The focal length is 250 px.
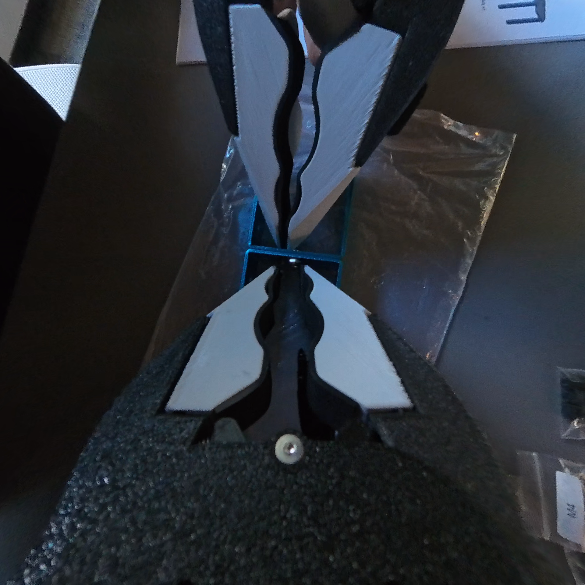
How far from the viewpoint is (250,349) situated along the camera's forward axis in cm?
8.0

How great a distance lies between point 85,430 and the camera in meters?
0.17

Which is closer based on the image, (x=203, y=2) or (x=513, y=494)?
(x=203, y=2)

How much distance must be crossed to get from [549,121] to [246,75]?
19.2cm

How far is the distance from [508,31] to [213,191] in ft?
0.73

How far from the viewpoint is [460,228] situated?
0.513ft

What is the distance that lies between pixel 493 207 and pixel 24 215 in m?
0.33

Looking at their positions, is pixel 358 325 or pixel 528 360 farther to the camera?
pixel 528 360

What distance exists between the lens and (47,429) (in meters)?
0.17

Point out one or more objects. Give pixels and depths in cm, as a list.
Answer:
- tiny screw (292,260): 14.3 cm

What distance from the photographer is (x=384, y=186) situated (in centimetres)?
16.3

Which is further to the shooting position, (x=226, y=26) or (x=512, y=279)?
(x=512, y=279)

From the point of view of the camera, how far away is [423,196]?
0.16 metres

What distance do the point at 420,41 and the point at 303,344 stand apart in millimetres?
144

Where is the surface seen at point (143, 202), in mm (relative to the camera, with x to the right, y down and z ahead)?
(-108, -65, 178)

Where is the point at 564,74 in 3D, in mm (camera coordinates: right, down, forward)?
(175, -140, 157)

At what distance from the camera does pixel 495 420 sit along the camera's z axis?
145 millimetres

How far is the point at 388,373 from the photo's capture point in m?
0.07
